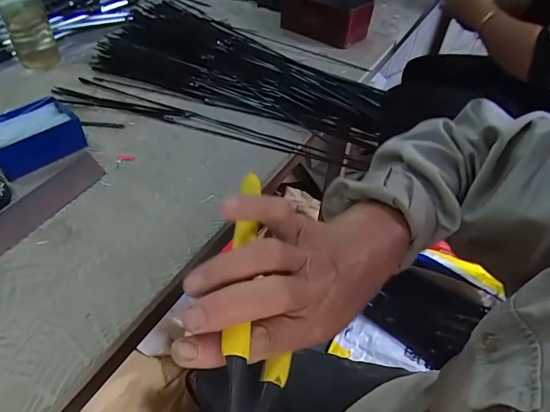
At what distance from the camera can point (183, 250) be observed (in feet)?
1.306

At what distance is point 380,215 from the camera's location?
0.926 feet

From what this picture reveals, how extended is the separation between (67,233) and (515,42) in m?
0.873

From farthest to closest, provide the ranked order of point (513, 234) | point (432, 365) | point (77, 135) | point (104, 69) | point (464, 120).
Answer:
point (432, 365) > point (104, 69) > point (77, 135) > point (464, 120) > point (513, 234)

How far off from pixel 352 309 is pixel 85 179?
1.242ft

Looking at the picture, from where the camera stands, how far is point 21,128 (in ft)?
1.588

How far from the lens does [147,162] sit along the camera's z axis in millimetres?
500

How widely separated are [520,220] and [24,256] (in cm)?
45.0

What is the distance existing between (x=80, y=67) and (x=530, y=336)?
2.523 feet

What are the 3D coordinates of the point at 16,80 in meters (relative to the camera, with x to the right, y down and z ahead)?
(-0.456, -0.221, 0.643)

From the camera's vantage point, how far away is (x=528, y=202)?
286mm

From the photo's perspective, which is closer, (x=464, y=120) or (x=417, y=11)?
(x=464, y=120)

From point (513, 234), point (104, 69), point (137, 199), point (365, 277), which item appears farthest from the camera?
point (104, 69)

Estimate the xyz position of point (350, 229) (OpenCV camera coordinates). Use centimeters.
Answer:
(5.0, 1.6, 25.8)

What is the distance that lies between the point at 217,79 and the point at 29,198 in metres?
0.348

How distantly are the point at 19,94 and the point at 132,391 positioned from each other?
74.6cm

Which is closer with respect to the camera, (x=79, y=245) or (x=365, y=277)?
(x=365, y=277)

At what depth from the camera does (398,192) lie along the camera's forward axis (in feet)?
0.956

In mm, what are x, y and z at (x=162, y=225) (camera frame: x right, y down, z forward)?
(-128, 22, 421)

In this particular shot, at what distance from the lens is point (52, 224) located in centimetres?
41.4

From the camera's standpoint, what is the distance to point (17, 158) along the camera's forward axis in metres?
0.451

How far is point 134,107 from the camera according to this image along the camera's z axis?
591 mm

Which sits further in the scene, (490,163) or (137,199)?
(137,199)
